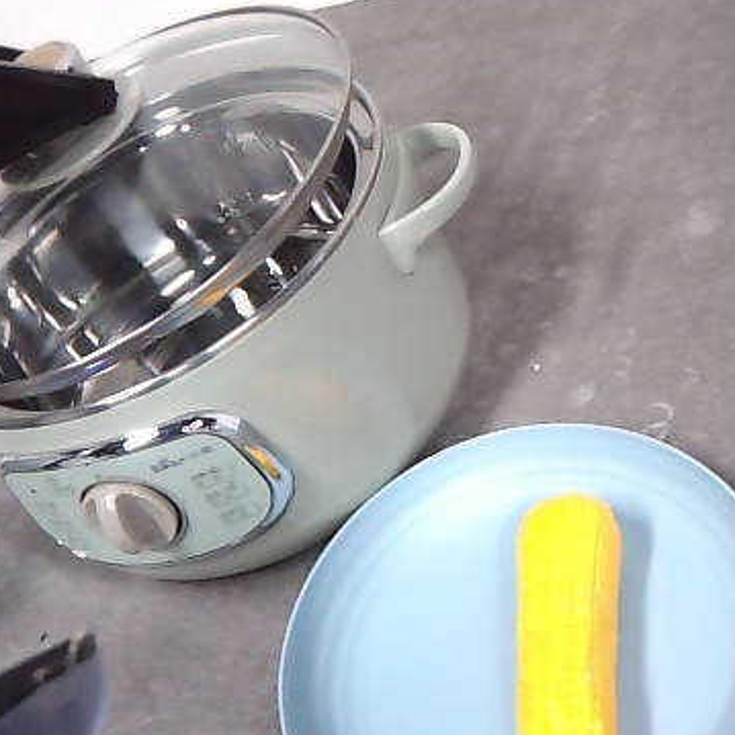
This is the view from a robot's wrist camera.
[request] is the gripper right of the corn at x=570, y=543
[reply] no
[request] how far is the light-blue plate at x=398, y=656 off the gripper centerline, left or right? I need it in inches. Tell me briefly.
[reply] 0.5 inches left or so.
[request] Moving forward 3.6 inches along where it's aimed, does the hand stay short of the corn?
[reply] yes
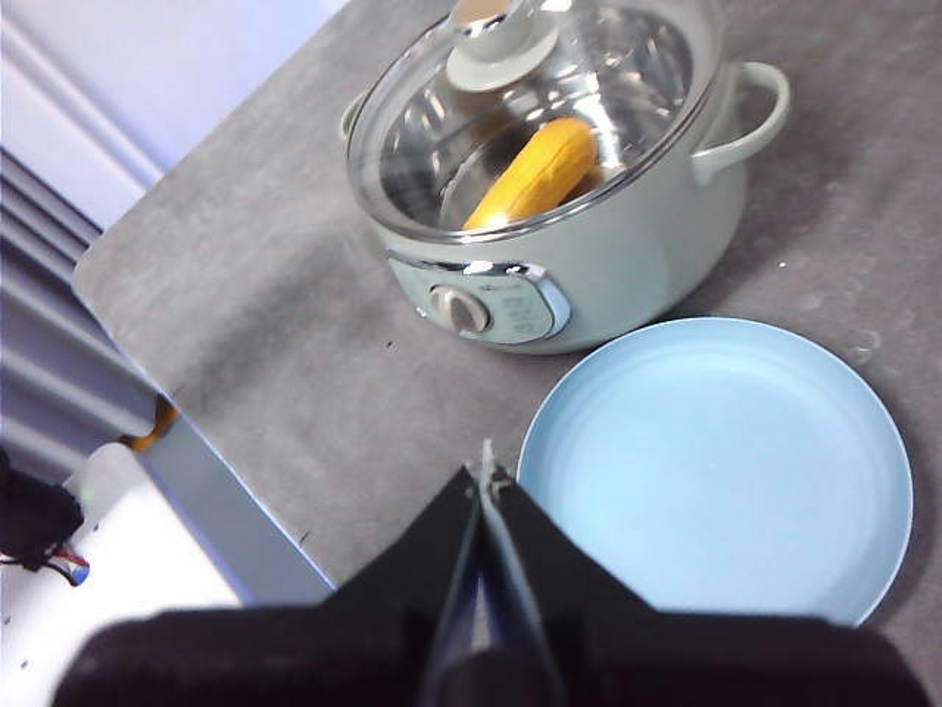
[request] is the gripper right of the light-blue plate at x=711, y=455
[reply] no
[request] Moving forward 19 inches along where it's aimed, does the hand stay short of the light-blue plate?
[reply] no
